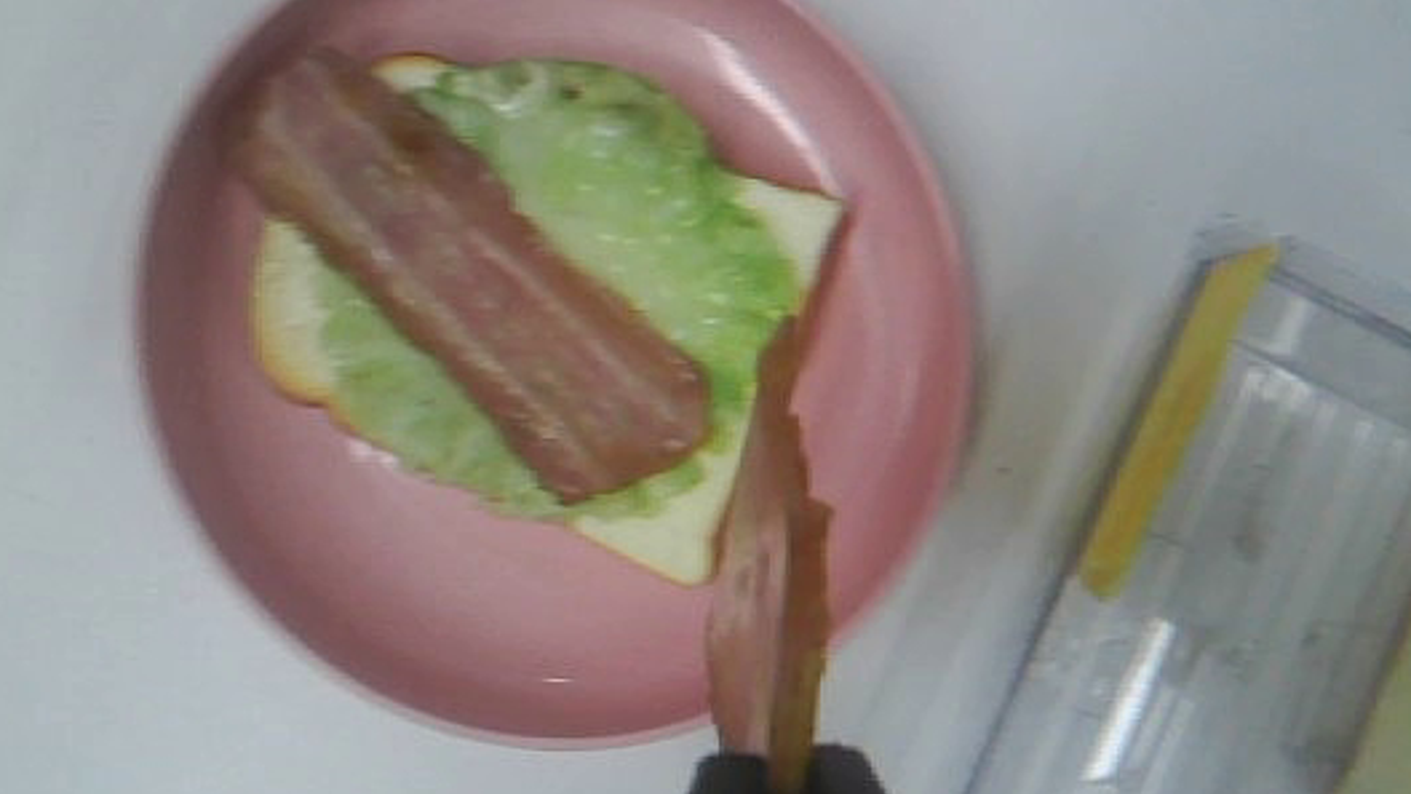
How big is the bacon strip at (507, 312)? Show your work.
Physical size: about 13.2 cm
Opposite edges: (272, 77), (661, 466)
Size in the image = sqrt((661 - 272)^2 + (466 - 77)^2) = 550 px
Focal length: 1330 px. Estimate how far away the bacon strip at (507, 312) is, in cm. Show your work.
Distance from the camera = focal length * physical size / size in the image = 1330 * 13.2 / 550 = 31.9 cm
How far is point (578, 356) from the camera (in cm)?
32.4
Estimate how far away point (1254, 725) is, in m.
0.369
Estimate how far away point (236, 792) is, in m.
0.351
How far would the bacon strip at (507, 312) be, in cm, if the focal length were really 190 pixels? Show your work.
Distance from the camera = focal length * physical size / size in the image = 190 * 13.2 / 550 = 4.6 cm
